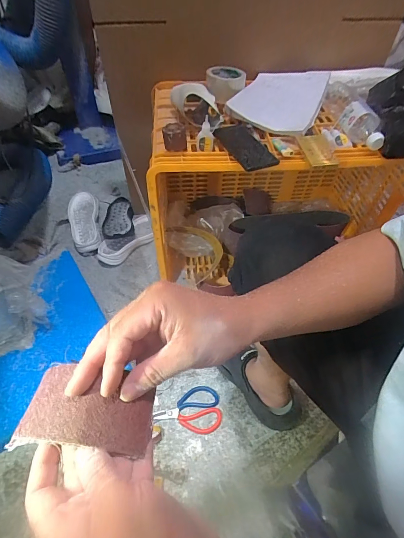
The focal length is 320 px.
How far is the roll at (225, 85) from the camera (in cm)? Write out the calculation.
Opposite edges: (206, 85), (245, 85)
Actual size ~ 10.0 cm
Size in pixels = 245 - 206 = 39 px
Depth = focal length * actual size / size in pixels = 320 * 10.0 / 39 = 82.1 cm
